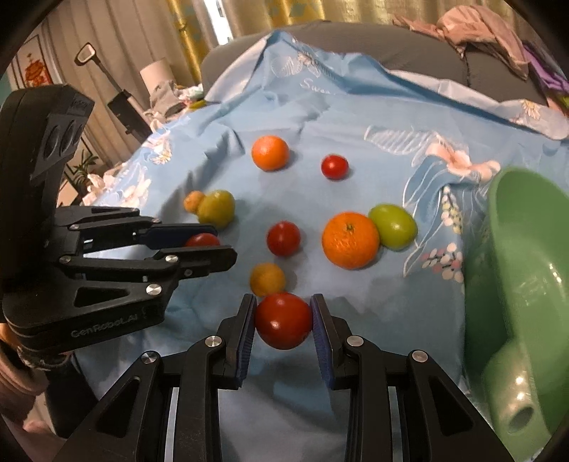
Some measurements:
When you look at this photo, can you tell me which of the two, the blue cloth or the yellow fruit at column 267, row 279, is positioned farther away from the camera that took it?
Comparing how far the blue cloth and the yellow fruit at column 267, row 279 are from the camera, the farther is the blue cloth.
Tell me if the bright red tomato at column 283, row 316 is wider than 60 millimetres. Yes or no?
no
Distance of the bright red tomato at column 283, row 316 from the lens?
The estimated depth of the bright red tomato at column 283, row 316 from the camera is 103 millimetres.
